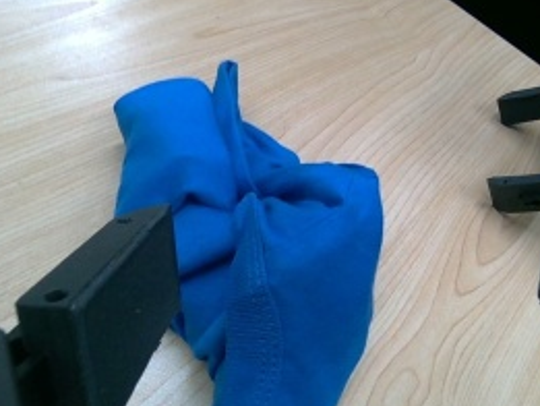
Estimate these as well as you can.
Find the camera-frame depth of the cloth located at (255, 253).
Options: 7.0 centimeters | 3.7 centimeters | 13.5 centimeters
13.5 centimeters
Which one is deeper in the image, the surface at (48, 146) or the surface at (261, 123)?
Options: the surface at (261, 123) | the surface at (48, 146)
the surface at (261, 123)
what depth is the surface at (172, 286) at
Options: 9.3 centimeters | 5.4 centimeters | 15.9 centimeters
9.3 centimeters
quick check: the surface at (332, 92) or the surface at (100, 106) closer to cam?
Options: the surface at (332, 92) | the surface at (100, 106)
the surface at (100, 106)
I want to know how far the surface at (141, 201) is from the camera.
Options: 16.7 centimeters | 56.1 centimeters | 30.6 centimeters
16.7 centimeters
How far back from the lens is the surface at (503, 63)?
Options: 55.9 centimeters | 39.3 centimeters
39.3 centimeters
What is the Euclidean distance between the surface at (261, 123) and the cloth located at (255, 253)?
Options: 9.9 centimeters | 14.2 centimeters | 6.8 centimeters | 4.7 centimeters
14.2 centimeters
